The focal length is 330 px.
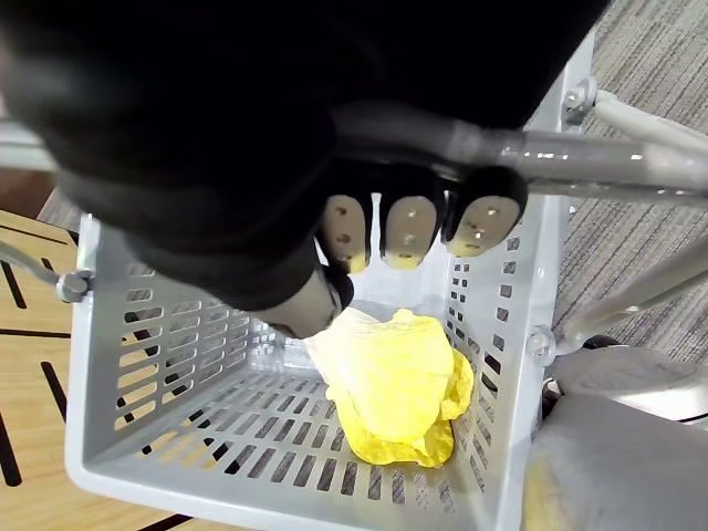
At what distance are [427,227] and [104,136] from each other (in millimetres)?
67

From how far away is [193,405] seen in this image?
1.003 feet

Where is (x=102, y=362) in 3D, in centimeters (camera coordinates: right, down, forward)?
(-16.7, 5.8, 22.9)

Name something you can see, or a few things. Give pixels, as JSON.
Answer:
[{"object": "crumpled yellow vegetable", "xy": [393, 382]}]

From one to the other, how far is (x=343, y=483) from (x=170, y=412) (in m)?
0.162

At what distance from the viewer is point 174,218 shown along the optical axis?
0.176ft

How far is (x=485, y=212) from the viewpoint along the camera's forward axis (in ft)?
0.258

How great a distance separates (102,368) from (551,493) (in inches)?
10.90

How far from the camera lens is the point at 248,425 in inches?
11.28

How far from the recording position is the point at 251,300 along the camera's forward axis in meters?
0.077

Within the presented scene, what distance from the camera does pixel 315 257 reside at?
0.082 m

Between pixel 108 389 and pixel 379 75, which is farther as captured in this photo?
pixel 108 389

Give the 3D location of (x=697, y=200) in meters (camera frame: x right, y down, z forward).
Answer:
(0.081, -0.018, 0.075)

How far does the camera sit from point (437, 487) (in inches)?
9.38

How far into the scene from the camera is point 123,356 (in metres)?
0.255

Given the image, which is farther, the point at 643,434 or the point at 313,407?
the point at 313,407

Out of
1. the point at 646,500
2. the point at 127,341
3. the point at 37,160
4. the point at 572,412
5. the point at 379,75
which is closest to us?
the point at 379,75
